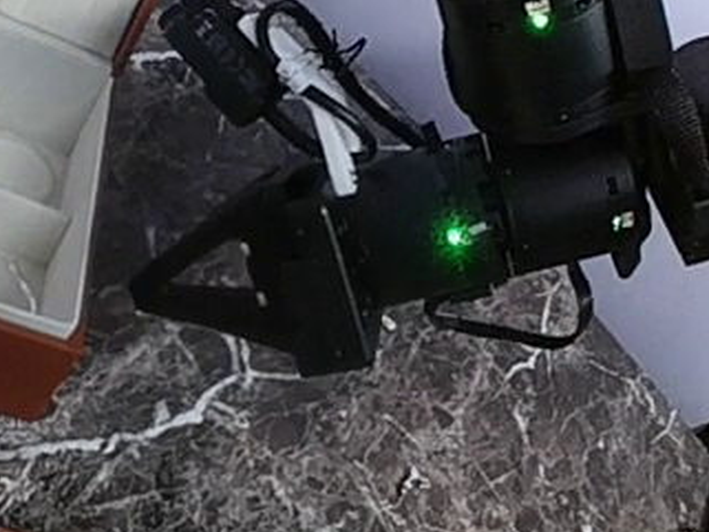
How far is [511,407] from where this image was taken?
1.654ft

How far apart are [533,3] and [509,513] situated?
31.8 cm

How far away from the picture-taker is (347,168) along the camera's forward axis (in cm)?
26.8

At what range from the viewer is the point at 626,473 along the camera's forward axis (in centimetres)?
54.6

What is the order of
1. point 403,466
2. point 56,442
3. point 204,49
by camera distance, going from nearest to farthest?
point 204,49 < point 56,442 < point 403,466

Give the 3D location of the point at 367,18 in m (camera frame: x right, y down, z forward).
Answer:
(0.020, -0.266, 0.795)

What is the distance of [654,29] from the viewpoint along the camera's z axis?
0.221 m

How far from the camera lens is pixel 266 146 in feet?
1.714

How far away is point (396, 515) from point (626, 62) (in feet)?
0.825

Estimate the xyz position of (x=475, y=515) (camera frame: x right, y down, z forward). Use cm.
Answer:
(7.2, 14.1, 41.5)

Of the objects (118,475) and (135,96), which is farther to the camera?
(135,96)

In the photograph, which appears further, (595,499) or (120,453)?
(595,499)

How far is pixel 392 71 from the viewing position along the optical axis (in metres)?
0.802

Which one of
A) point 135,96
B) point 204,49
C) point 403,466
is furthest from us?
point 135,96

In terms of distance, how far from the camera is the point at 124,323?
13.67 inches

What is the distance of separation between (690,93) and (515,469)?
11.24 inches

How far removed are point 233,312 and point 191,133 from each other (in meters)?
0.210

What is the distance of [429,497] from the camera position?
402 millimetres

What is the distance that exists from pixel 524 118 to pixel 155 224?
0.238 metres

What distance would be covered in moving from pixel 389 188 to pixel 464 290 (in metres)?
0.046

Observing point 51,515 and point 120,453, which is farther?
point 120,453

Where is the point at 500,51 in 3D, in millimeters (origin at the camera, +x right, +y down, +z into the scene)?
(45, -63, 219)

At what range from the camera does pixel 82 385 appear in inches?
12.26
